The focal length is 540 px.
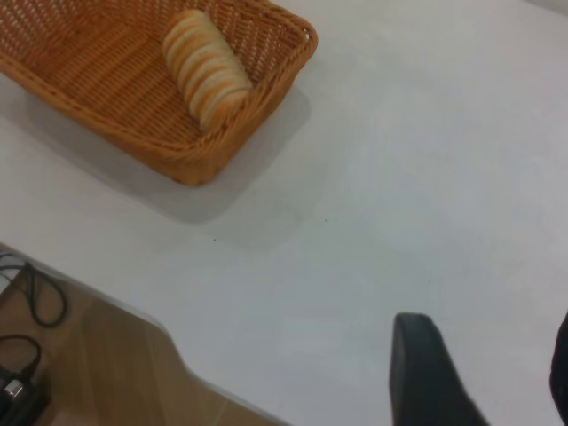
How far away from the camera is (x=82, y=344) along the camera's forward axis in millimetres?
1301

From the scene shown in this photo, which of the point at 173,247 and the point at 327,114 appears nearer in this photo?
the point at 173,247

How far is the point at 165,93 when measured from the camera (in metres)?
0.541

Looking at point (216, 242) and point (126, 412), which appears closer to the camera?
point (216, 242)

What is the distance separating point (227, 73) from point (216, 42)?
0.044 meters

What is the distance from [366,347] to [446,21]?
418 mm

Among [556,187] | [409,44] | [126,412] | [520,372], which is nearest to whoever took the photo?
[520,372]

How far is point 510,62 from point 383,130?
7.36 inches

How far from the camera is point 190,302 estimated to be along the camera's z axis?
0.444 metres

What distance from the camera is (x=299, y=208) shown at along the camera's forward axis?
19.60 inches

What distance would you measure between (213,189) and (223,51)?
0.128 m

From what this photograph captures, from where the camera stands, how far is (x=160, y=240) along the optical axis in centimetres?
47.2

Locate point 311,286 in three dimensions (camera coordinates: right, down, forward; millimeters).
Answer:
(28, 58, 458)

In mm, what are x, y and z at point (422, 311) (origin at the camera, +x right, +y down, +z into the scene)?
(119, 78, 452)

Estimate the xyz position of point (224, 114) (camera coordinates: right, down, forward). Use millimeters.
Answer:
(-48, -89, 466)

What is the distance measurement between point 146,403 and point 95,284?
2.874ft

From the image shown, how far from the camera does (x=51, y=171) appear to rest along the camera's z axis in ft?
1.649

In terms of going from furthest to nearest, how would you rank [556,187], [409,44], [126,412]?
[126,412] > [409,44] > [556,187]

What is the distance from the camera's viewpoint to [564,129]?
56.8cm

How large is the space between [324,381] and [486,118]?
0.330 meters

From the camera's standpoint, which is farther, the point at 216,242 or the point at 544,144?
the point at 544,144

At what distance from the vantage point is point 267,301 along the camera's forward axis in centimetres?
44.8

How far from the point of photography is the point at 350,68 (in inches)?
23.43
